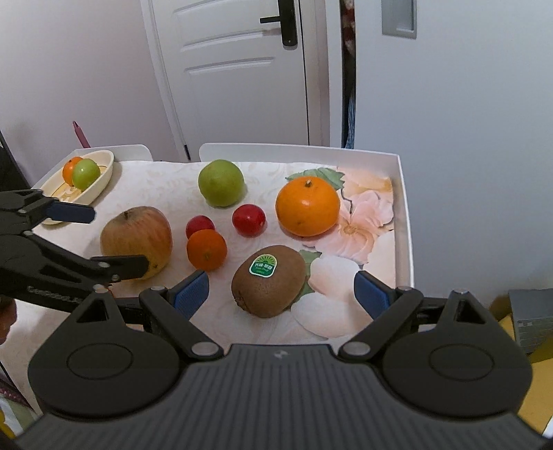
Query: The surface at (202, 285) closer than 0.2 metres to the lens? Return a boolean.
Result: True
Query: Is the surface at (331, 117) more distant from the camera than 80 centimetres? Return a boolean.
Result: False
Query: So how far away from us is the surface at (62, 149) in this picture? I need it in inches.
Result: 29.0 inches, roughly.
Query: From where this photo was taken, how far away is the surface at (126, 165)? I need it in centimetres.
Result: Around 40.6 centimetres.
